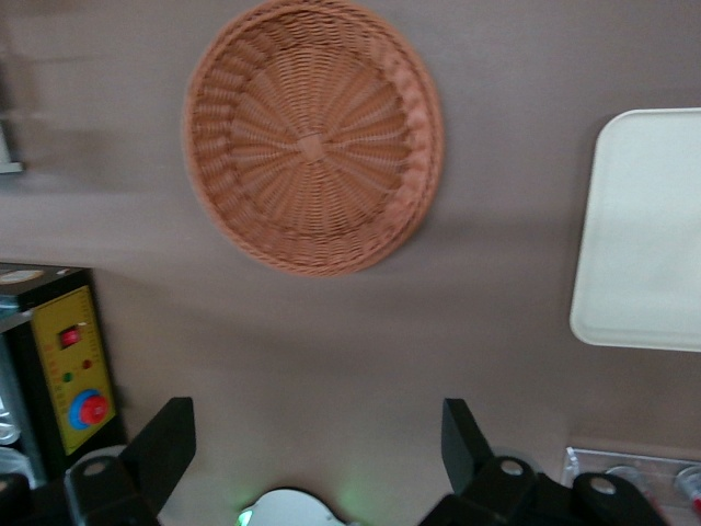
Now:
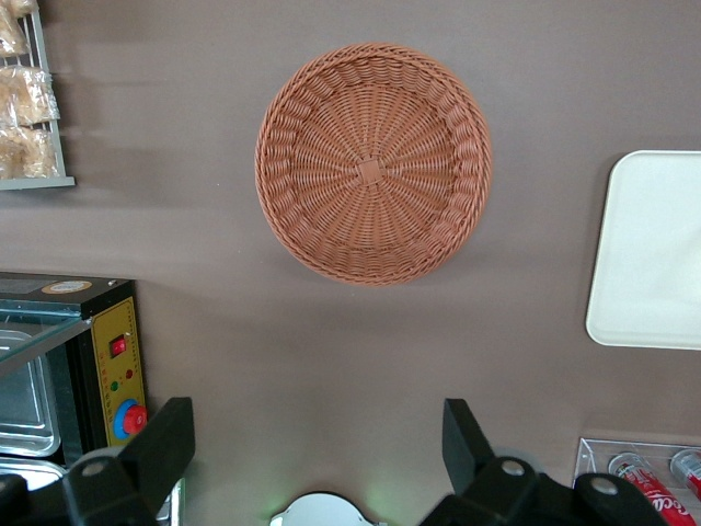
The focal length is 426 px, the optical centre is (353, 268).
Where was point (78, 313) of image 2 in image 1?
[14, 305]
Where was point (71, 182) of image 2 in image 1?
[17, 168]
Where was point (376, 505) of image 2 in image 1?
[348, 504]
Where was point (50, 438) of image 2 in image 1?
[11, 427]
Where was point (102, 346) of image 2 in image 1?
[48, 338]
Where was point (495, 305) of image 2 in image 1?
[464, 296]
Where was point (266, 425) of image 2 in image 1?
[230, 418]
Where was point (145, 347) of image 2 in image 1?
[107, 337]
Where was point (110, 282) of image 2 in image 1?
[61, 271]
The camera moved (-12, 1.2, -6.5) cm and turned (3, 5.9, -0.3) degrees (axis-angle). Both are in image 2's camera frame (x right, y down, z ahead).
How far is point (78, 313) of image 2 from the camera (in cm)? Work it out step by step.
Match in image 1: (14, 305)
Lens distortion: small
Corrected for the turn = (14, 305) rotated by (-3, -5.9, 0.3) degrees = (-67, 330)
Shift in x = -67 − 78 = -145 px
Pixels from centre = -67 − 353 = -420 px
Depth = (focal length × move right − pixels from centre × move ahead) ÷ shift = (426 × (-12) − (-420) × (-6.5)) ÷ (-145) = (-5112 − 2730) ÷ (-145) = -7842 ÷ (-145) = 54.1 cm
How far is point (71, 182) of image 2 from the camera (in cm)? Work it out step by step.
Match in image 1: (17, 168)
Lens distortion: small
Corrected for the turn = (17, 168) rotated by (-3, -5.9, 0.3) degrees = (-56, 181)
Shift in x = -56 − 71 = -127 px
Pixels from centre = -56 − 353 = -409 px
Depth = (focal length × move right − pixels from centre × move ahead) ÷ shift = (426 × (-12) − (-409) × (-6.5)) ÷ (-127) = (-5112 − 2658.5) ÷ (-127) = -7770.5 ÷ (-127) = 61.2 cm
